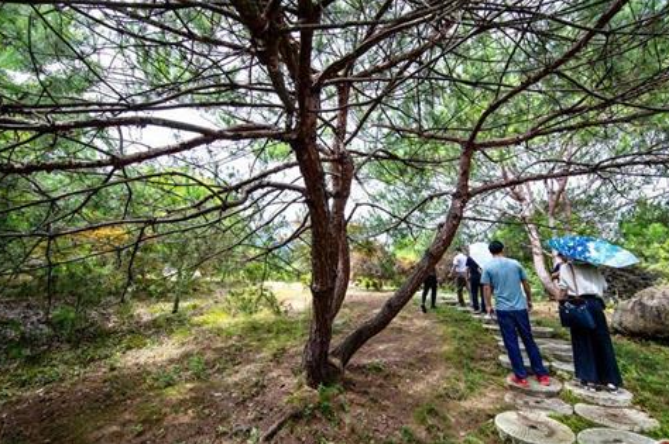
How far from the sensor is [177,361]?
4.35m

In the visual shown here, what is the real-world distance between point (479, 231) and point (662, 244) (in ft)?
25.1

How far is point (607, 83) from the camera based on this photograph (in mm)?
1916

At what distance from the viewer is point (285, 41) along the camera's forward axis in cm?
156

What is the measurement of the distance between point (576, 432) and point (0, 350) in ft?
23.6

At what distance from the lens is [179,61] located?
2.12 meters

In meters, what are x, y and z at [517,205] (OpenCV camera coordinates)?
(2.89, -0.27, 4.71)

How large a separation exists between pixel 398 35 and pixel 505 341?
2.91 meters

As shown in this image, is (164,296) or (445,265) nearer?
(164,296)

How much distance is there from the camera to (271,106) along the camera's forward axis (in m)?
1.86

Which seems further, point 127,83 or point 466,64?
point 466,64

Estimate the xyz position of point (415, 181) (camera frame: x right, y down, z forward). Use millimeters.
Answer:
(907, -453, 3368)

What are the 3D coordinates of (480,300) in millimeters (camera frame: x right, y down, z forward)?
(2980, 1578, 6185)

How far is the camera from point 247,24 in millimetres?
1031

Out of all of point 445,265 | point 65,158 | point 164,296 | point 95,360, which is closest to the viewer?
point 65,158

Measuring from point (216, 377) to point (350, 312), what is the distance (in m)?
2.85

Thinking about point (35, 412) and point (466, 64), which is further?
point (35, 412)

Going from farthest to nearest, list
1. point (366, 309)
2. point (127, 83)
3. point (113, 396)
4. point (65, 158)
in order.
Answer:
point (366, 309)
point (113, 396)
point (127, 83)
point (65, 158)

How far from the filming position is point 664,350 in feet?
13.6

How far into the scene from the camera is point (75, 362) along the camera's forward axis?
458 centimetres

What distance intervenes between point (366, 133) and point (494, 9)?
195 cm

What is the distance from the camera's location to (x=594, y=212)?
2.57 metres

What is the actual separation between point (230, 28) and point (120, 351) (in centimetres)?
486
